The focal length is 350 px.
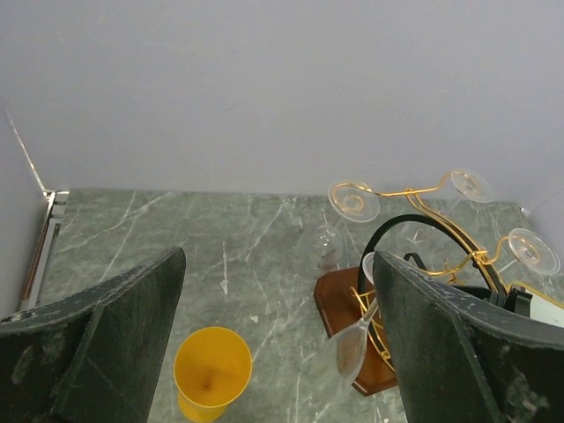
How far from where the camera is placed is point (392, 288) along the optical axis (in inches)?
4.83

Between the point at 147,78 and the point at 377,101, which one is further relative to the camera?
the point at 377,101

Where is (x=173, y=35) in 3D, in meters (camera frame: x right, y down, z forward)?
(-0.142, -0.233, 0.448)

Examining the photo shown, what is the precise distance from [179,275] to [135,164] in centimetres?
53.8

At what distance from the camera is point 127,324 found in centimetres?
9.7

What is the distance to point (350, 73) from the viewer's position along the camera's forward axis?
0.535 m

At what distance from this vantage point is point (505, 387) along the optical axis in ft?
0.199

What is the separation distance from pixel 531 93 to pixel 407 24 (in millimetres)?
317

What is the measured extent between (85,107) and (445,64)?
0.563 meters

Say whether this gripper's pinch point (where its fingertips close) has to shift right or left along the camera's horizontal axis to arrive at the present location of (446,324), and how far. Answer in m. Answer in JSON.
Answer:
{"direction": "right", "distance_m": 0.039}

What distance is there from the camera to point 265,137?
618mm

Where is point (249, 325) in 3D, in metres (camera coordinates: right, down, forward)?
(-0.052, 0.186, 0.573)

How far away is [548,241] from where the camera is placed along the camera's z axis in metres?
0.918

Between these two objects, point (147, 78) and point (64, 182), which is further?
point (64, 182)

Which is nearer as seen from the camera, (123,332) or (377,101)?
(123,332)

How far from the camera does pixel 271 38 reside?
47.0cm

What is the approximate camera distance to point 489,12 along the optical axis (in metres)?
0.483

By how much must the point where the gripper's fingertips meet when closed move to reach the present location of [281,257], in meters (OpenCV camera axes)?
(0.000, 0.066, 0.516)

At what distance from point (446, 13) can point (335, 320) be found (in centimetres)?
49.9

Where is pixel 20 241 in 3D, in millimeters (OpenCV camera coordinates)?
(-410, 44, 536)

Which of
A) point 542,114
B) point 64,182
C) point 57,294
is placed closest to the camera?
point 57,294

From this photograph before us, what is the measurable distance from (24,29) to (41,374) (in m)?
0.512

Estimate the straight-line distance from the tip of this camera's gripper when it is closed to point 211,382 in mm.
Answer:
378

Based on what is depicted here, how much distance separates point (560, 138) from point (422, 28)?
1.600ft

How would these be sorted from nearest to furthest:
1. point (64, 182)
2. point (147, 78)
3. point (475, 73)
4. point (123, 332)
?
point (123, 332) < point (147, 78) < point (475, 73) < point (64, 182)

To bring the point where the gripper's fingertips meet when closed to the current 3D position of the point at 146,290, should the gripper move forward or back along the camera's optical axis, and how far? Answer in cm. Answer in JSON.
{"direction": "back", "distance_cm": 4.0}

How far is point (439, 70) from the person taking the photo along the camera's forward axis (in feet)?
1.814
